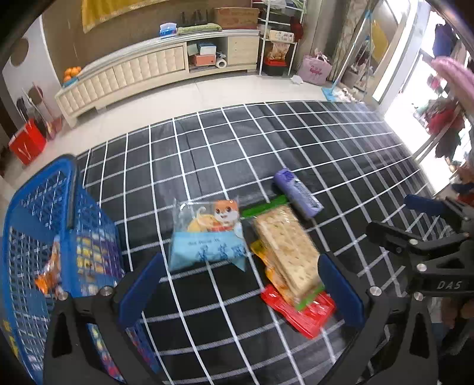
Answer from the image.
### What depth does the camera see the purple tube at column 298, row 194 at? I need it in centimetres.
about 23.3 cm

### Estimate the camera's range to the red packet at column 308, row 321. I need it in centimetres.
about 16.6 cm

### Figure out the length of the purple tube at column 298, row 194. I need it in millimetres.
about 78 mm

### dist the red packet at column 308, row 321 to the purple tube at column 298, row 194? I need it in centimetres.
about 16.3 cm

